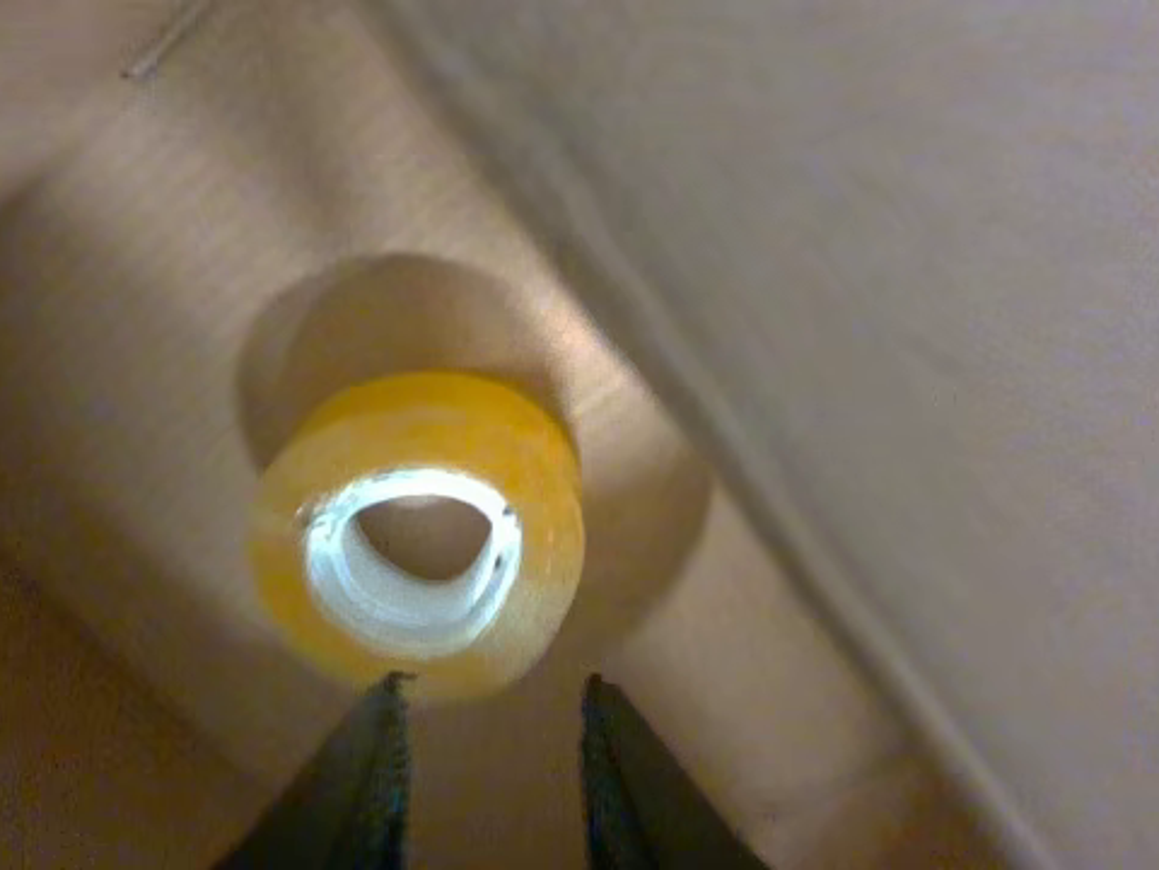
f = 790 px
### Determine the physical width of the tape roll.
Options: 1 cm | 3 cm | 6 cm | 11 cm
6 cm

